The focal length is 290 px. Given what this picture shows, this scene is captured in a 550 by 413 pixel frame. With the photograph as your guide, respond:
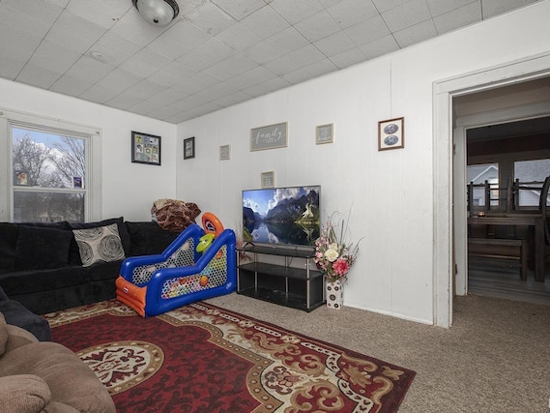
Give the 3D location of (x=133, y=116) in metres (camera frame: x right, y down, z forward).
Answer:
(-2.15, -1.37, 4.46)

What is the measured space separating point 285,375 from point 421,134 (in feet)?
7.41

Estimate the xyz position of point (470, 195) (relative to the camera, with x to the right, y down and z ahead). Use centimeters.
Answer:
(429, -23, 638)

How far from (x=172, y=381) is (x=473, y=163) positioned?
7.39 metres

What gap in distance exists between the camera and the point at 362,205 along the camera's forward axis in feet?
9.74

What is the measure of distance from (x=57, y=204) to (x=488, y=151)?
8.03m

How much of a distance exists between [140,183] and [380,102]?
3607mm

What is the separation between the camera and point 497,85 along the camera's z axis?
233 cm

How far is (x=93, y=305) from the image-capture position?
3111mm

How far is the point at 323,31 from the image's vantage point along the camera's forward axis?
2.42m

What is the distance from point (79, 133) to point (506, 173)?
8.01m

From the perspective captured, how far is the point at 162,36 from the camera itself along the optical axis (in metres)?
2.48

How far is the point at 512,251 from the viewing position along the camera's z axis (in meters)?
4.64

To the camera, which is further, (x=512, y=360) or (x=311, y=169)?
(x=311, y=169)

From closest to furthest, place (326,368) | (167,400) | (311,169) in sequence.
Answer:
(167,400), (326,368), (311,169)

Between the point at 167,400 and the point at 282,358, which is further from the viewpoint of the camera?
the point at 282,358

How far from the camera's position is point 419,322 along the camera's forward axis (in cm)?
261

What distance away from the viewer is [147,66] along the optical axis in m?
3.01

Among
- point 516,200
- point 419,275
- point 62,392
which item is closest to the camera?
point 62,392

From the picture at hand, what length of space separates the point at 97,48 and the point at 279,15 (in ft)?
5.68

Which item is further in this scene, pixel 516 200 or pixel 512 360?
pixel 516 200

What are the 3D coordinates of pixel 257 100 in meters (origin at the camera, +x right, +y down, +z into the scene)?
(-0.23, -1.40, 3.85)

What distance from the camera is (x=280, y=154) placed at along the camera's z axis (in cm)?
361
